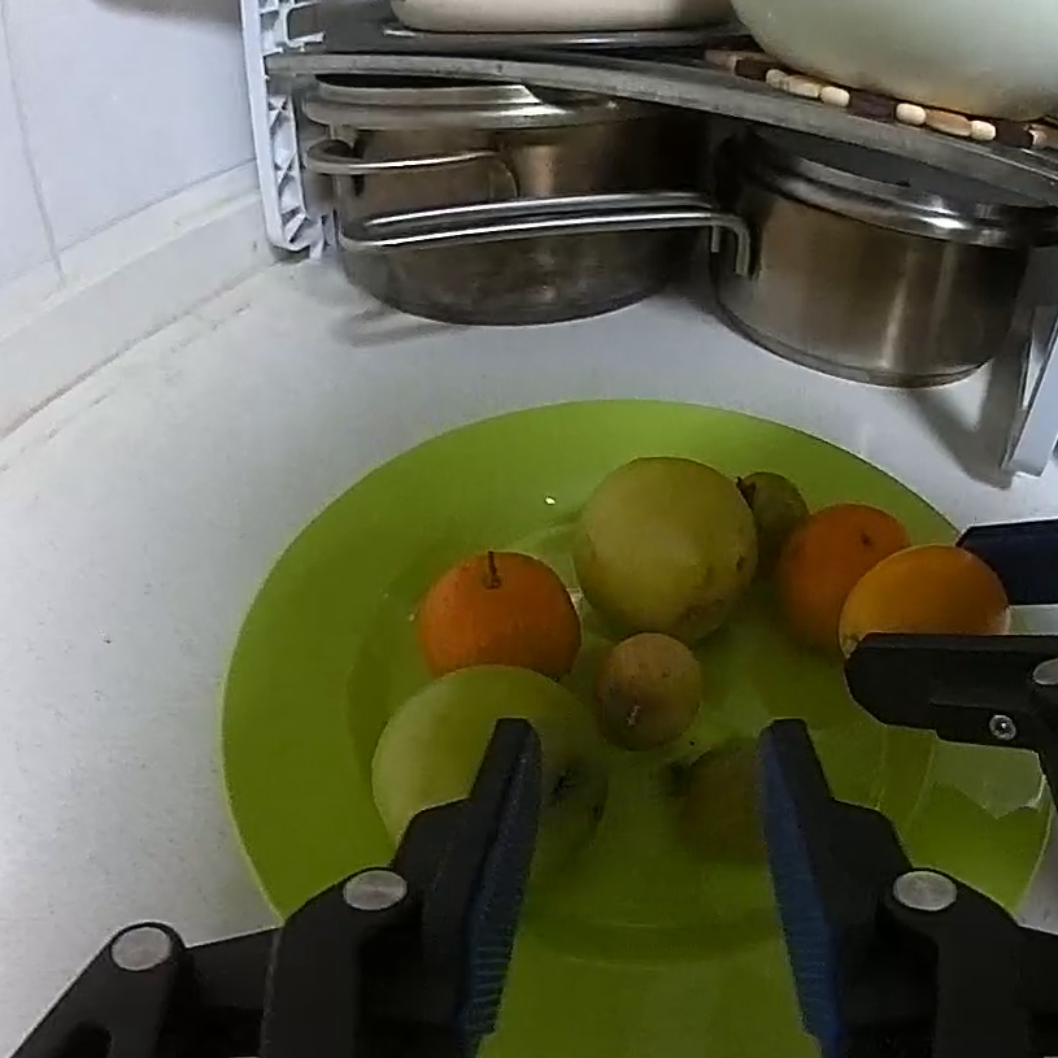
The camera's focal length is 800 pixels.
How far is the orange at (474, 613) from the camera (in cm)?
20.1
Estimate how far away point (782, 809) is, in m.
0.096
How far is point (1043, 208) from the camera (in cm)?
28.5
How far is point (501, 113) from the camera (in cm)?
27.8
